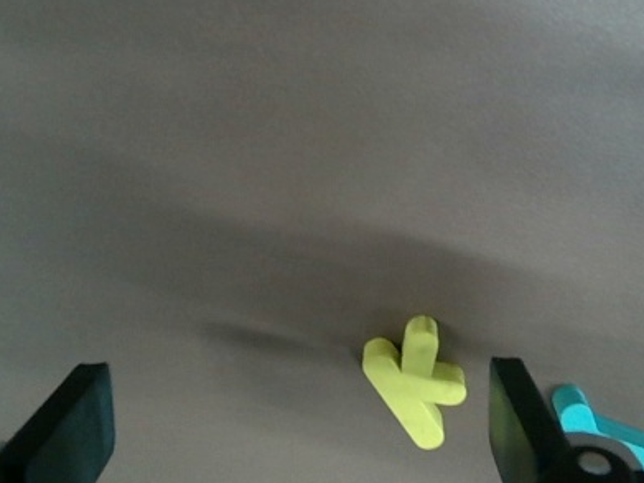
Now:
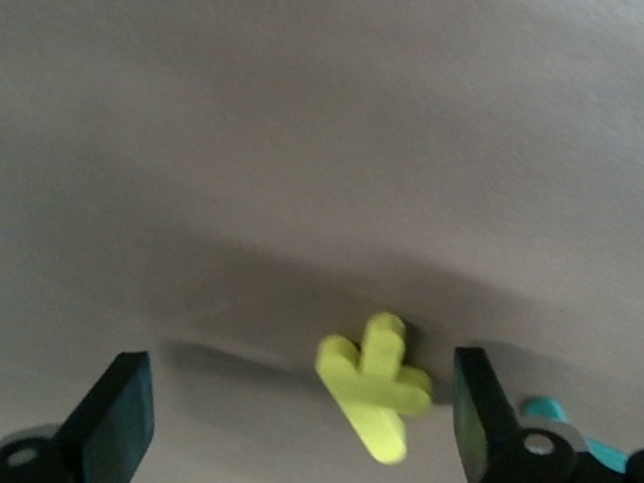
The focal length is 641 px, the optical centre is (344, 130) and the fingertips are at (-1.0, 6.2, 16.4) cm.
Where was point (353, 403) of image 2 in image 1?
[395, 396]
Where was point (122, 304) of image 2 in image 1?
[164, 288]
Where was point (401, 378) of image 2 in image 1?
[437, 372]
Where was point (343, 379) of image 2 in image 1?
[385, 376]
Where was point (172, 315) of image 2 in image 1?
[208, 300]
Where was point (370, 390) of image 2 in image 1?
[410, 385]
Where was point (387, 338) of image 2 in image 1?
[424, 339]
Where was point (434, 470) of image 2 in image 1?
[469, 454]
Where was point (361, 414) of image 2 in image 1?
[403, 406]
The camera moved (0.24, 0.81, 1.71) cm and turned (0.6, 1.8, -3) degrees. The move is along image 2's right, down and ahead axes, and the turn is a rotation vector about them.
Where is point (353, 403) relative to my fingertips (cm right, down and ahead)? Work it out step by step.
Same point in image 1: (395, 396)
Lens distortion: small
Without the rotation = (395, 396) rotated by (-0.6, -1.8, 3) degrees = (361, 405)
Parallax in x = 361 - 353 = 8 px, too small to triangulate
Estimated depth ≈ 15.0 cm
Right of the camera = (x - centre x) × depth / focal length = (353 - 344) × 15.0 / 641 = 0.2 cm
Down from the camera = (y - centre y) × depth / focal length = (403 - 130) × 15.0 / 641 = 6.4 cm
Offset = (right, down, depth) - fingertips = (0.2, 6.4, 15.0) - (-1.0, 6.2, 16.4) = (1.2, 0.2, -1.4) cm
Between the fingers? yes
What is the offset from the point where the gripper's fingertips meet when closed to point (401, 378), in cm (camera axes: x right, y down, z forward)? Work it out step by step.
Same point in image 1: (437, 372)
Lens distortion: small
Without the rotation = (437, 372) rotated by (-0.6, -1.8, 3) degrees = (404, 383)
Parallax in y = 383 - 378 = 5 px, too small to triangulate
Estimated depth ≈ 14.9 cm
Right of the camera = (x - centre x) × depth / focal length = (401 - 344) × 14.9 / 641 = 1.3 cm
Down from the camera = (y - centre y) × depth / focal length = (378 - 130) × 14.9 / 641 = 5.8 cm
Offset = (right, down, depth) - fingertips = (1.3, 5.8, 14.9) - (-1.0, 6.2, 16.4) = (2.3, -0.4, -1.5) cm
Between the fingers? maybe
